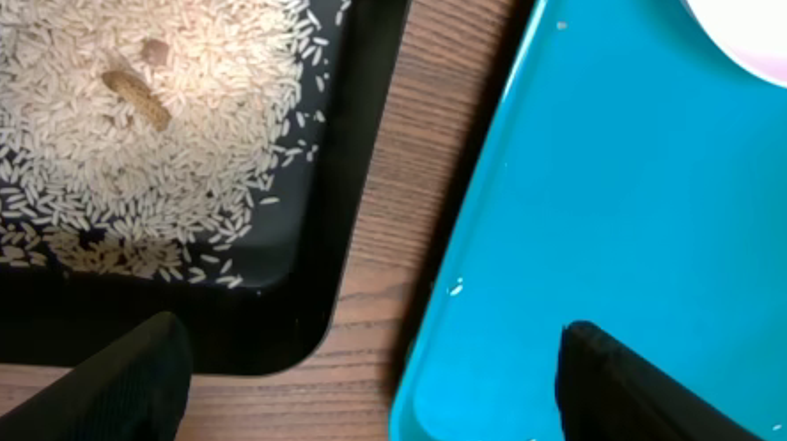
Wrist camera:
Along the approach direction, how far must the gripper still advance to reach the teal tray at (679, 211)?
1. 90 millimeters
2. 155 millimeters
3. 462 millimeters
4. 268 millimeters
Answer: 2
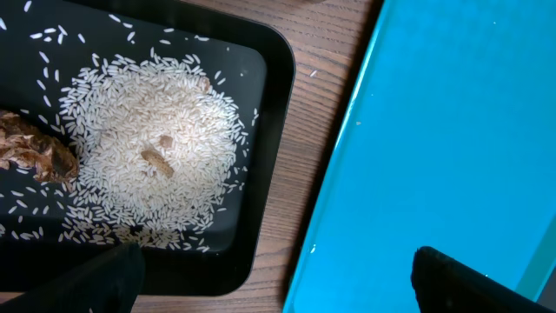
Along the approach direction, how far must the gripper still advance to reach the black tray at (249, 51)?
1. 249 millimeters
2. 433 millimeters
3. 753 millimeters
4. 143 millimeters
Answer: 4
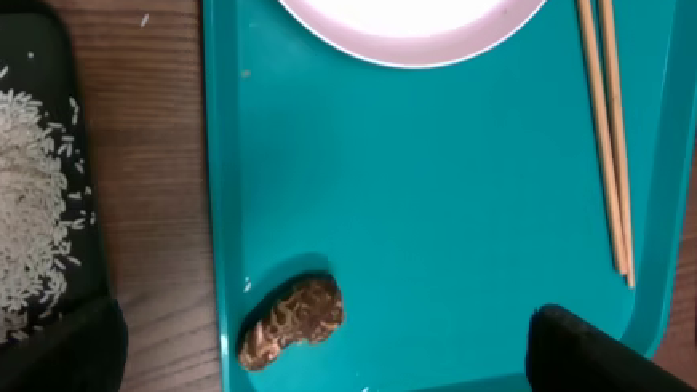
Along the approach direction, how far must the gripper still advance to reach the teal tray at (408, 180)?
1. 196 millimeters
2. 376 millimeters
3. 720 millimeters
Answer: 1
